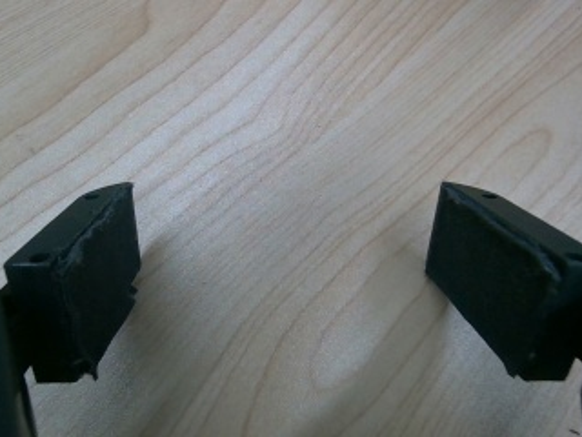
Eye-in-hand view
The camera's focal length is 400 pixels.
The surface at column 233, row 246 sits 10 cm from the camera.
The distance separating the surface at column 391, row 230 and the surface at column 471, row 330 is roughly 3 cm.
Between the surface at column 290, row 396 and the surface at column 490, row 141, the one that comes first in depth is the surface at column 290, row 396.
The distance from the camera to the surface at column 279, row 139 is 12 cm.
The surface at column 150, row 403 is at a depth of 9 cm.
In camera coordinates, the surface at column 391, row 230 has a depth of 11 cm.
